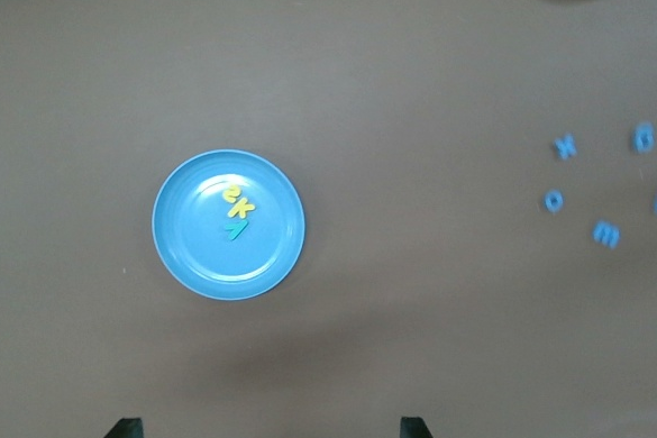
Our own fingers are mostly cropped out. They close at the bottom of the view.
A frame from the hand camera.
Operator: To line the hand up with the blue plate near (x=228, y=218), how far left or right, and how far up or down?
Robot: Left: 0.088m and up: 0.083m.
Operator: Would the blue plate near (x=228, y=218) remain out ahead of the end effector after it moves 0.3m forward? True or false?
Robot: True.
